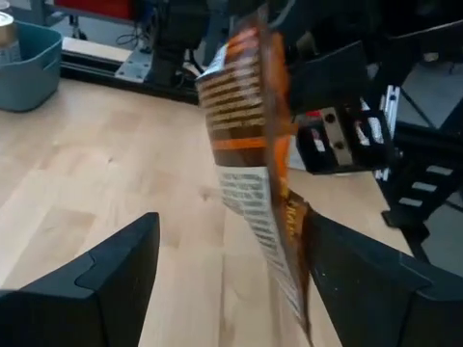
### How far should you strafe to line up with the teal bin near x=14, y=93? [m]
left: 0.262 metres

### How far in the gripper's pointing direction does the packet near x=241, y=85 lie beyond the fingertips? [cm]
roughly 0.7 centimetres

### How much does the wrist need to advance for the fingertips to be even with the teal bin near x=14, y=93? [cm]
roughly 33.5 centimetres

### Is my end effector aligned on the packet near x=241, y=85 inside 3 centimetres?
nope

